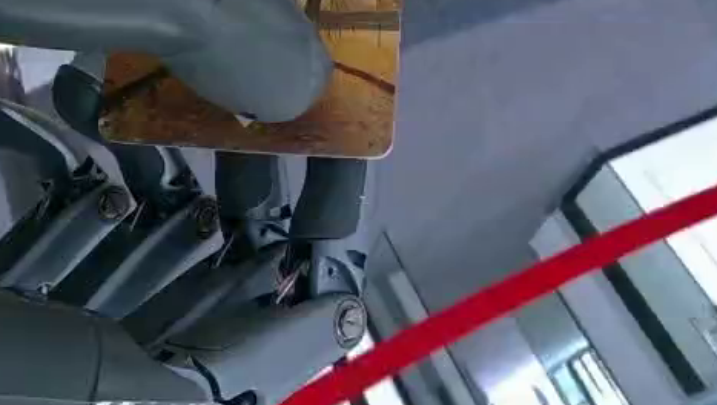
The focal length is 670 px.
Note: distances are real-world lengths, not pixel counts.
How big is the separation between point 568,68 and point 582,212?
4.956 feet

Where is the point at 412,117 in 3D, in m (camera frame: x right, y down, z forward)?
(0.168, -0.275, 2.151)

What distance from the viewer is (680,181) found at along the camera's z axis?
3.330m

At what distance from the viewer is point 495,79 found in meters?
2.167

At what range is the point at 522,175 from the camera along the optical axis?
304.7 cm

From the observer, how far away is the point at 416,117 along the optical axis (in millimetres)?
2165

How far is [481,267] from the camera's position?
4177 millimetres

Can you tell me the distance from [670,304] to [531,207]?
30.89 inches

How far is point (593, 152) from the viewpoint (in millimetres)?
3256

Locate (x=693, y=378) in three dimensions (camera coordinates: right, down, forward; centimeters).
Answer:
(161.8, 85.3, 338.0)

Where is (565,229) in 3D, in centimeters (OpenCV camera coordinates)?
(116.2, 14.9, 386.6)

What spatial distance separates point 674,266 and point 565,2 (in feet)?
5.578

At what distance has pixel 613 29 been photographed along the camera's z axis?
7.373 ft

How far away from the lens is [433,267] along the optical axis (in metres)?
3.724

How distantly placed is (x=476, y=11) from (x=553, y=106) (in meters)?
0.872

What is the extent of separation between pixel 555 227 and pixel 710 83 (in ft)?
3.787

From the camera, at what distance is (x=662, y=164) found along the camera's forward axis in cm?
335.9
